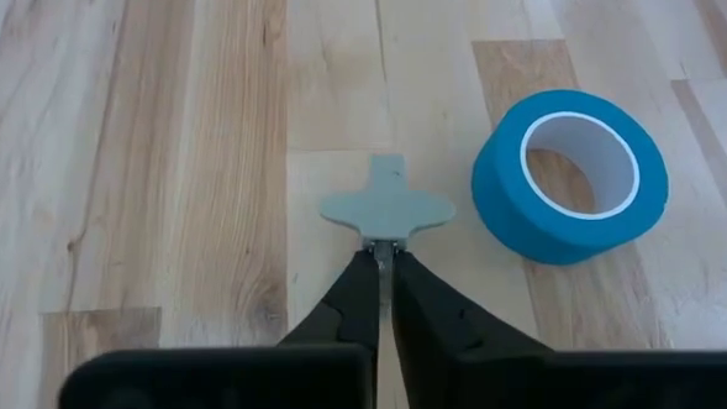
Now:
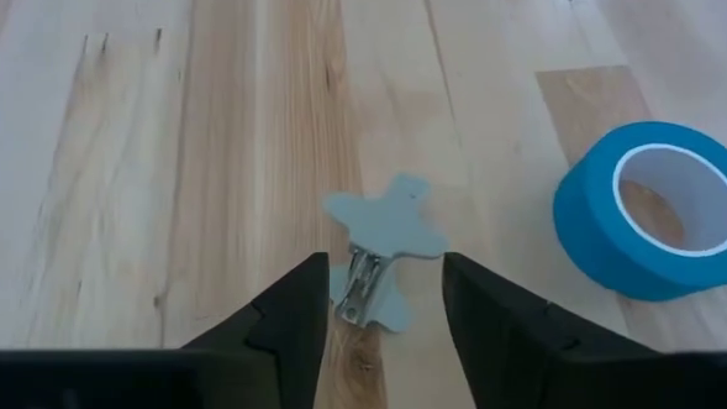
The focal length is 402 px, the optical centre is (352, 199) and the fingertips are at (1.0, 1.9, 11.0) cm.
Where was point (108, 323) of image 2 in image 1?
[19, 266]
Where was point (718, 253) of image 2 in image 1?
[618, 214]
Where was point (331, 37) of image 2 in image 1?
out of view
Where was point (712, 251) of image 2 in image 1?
[612, 212]
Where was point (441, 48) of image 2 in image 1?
[381, 13]
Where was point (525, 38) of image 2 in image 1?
[466, 8]
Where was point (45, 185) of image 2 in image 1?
out of view
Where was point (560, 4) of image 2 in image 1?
out of view
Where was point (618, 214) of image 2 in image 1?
[525, 183]
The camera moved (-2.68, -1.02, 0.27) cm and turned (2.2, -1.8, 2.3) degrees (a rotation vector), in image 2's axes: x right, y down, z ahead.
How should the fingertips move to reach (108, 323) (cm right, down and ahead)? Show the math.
In image 1: (19, 266)
Lens distortion: small
Corrected for the turn = (19, 266) rotated by (-2.2, 1.8, -2.3) degrees = (41, 293)
Disparity in x = 41 - 108 = -67 px
Pixels from centre = 41 - 352 = -311 px
Depth = (focal length * move right - pixels from centre * move ahead) / disparity = (402 * (-2.68) - (-311) * 0.27) / (-67) = (-1077.36 - (-83.97)) / (-67) = -993.39 / (-67) = 14.8 cm
Right of the camera ≈ -9.1 cm
Down from the camera ≈ 4.7 cm
Offset = (right, down, depth) - fingertips = (-9.1, 4.7, 14.8) - (1.0, 1.9, 11.0) = (-10.1, 2.8, 3.8) cm
Between the fingers? no
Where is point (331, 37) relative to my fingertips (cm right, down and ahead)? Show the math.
In image 1: out of view, so can't triangulate
Estimated depth ≈ 20.0 cm
Right of the camera = (x - centre x) * depth / focal length = (331 - 352) * 20.0 / 402 = -1.0 cm
Down from the camera = (y - centre y) * depth / focal length = (37 - 199) * 20.0 / 402 = -8.1 cm
Offset = (right, down, depth) - fingertips = (-1.0, -8.1, 20.0) - (1.0, 1.9, 11.0) = (-2.0, -10.0, 9.0) cm
Between the fingers? no
